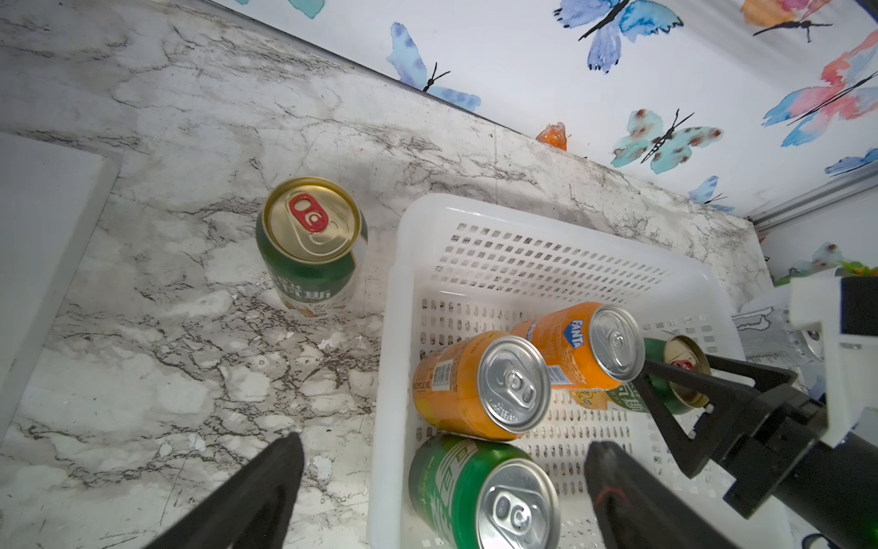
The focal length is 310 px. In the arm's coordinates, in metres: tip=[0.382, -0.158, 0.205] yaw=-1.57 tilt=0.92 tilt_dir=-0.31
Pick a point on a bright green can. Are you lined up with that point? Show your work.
Bright green can: at (480, 494)
Spot straight below the gripper: (386, 437)
Offset right in the image ≈ 0.049 m
Offset up in the image ≈ -0.026 m
Image right, in the arm's axes = (cos(yaw), sin(yaw)) = (cos(-1.57), sin(-1.57)) = (0.001, -1.000)
Image up, in the arm's axes = (-sin(yaw), cos(yaw)) = (1.000, 0.001)
Move = offset right * image right + offset up * image up = 0.049 * (0.001, -1.000) + (-0.026) * (1.000, 0.001) = (-0.026, -0.049) m
New position = tip + move = (0.382, -0.158) + (-0.026, -0.049) = (0.356, -0.207) m
Length of the move = sqrt((-0.026)^2 + (-0.049)^2) = 0.055 m
Lined up (within 0.02 m)? 0.055 >= 0.02, so no
